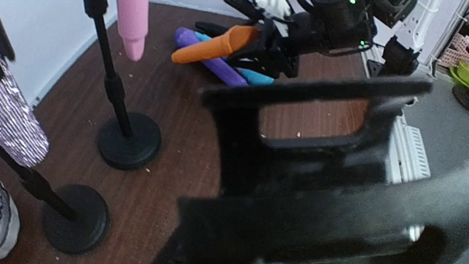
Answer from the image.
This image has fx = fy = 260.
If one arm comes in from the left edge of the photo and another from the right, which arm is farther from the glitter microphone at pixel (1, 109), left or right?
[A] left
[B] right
[B] right
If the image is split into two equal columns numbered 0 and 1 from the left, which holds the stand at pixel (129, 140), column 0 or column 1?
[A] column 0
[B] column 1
[A] column 0
